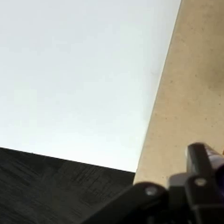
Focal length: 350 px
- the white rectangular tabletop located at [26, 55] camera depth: 15.3 inches
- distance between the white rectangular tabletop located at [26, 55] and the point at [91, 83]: 2.9 inches
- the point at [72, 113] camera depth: 16.1 inches
